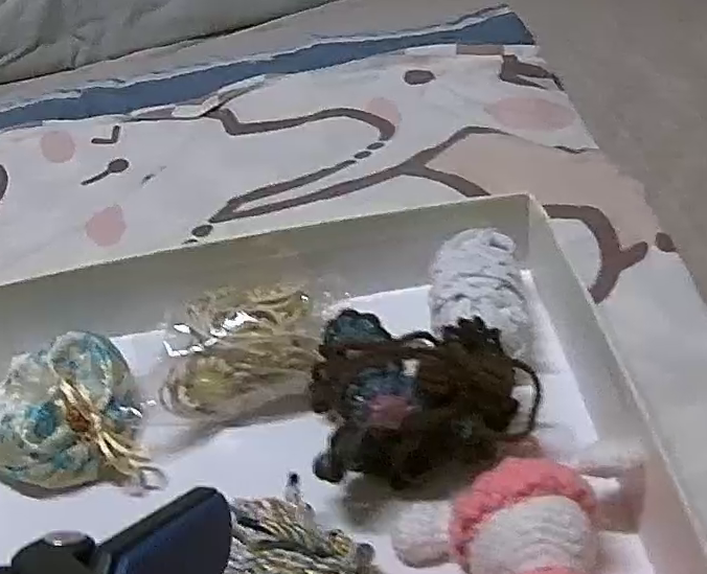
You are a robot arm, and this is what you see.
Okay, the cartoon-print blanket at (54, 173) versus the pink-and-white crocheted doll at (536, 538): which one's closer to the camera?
the pink-and-white crocheted doll
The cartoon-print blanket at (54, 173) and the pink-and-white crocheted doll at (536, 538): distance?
around 47.4 cm
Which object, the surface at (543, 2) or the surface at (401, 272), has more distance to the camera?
the surface at (543, 2)
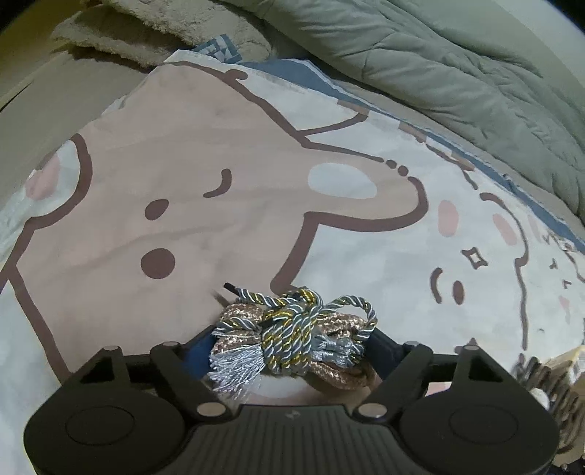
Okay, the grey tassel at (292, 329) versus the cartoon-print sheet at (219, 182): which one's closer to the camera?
the grey tassel
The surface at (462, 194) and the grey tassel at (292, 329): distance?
around 26.4 cm
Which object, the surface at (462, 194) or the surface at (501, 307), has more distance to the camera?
the surface at (462, 194)
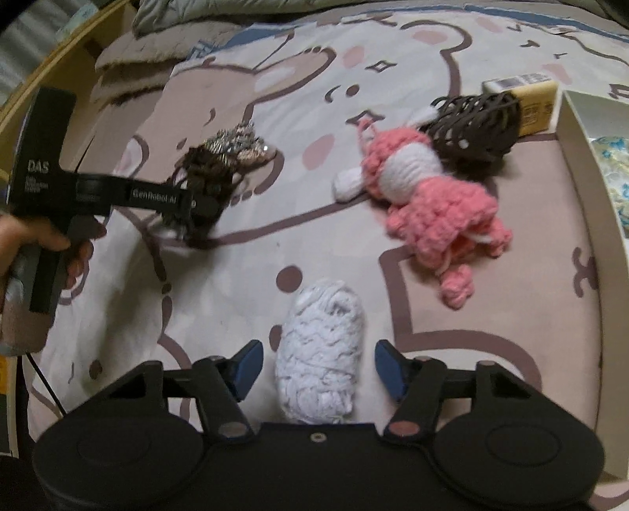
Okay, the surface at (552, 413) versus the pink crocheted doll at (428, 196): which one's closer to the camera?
the surface at (552, 413)
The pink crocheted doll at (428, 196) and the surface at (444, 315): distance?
around 7.1 cm
